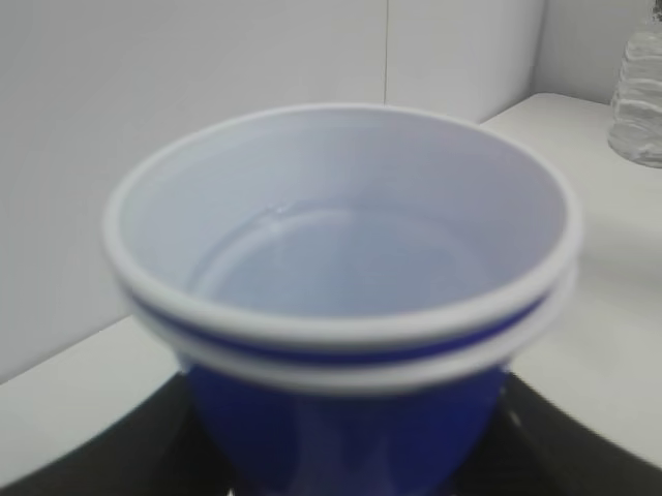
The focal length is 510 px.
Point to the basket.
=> Basket not visible.
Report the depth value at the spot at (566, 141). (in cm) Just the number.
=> 64
